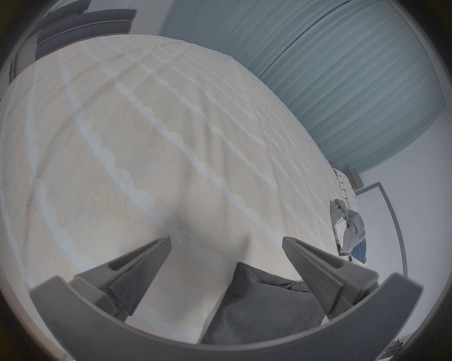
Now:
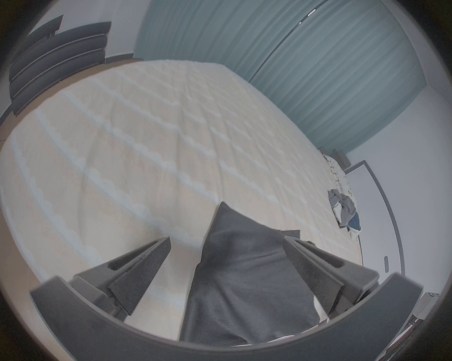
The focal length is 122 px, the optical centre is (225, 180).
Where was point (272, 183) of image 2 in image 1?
[194, 125]
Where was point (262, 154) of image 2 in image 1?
[205, 99]
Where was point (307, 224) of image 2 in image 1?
[263, 225]
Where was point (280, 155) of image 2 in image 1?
[248, 118]
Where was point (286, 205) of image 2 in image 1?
[209, 165]
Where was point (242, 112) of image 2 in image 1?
[211, 73]
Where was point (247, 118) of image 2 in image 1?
[213, 77]
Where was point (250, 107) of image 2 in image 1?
[231, 78]
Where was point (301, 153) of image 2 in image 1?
[298, 144]
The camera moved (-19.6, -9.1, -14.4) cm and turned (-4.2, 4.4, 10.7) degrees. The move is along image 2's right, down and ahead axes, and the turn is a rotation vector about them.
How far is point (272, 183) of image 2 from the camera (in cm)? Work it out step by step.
In image 1: (194, 125)
Lens distortion: small
Without the rotation = (194, 125) rotated by (4.2, -4.4, -10.7) degrees = (171, 120)
Parallax in x = 171 - 272 = -101 px
Pixels from centre = 171 - 225 = -54 px
Depth = (focal length × move right - pixels from centre × move ahead) / parallax = (122 × (-19.6) - (-54) × (-14.4)) / (-101) = (-2391.2 - 777.6) / (-101) = -3168.8 / (-101) = 31.4 cm
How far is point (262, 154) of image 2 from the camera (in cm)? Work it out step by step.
In image 1: (205, 99)
Lens distortion: too large to triangulate
Depth by eye ≈ 34.7 cm
